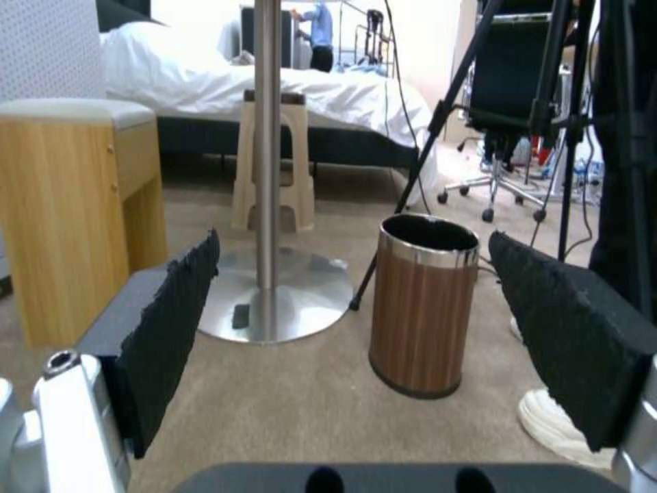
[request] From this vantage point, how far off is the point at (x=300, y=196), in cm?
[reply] Around 151.8 centimeters
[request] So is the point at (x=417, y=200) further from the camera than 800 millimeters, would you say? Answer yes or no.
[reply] Yes
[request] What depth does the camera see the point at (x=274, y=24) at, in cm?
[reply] Around 85.4 centimeters
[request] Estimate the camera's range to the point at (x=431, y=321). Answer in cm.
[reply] Around 65.0 centimeters
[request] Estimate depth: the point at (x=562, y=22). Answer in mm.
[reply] Around 618 millimeters
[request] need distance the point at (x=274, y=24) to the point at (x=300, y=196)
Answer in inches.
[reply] Around 28.1 inches
